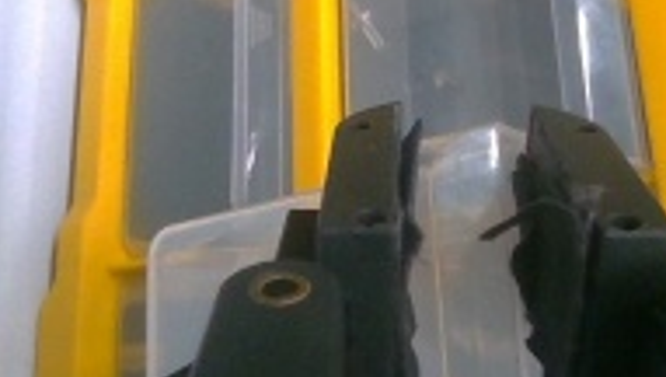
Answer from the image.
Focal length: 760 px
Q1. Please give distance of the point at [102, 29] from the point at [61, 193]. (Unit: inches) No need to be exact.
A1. 2 in

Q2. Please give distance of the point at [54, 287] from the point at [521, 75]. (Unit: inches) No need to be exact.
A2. 7 in

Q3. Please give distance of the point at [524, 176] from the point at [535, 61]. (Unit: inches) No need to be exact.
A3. 3 in

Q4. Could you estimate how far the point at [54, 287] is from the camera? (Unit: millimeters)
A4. 256 mm

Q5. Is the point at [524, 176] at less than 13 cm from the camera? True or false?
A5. true

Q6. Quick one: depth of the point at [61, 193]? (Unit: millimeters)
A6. 274 mm

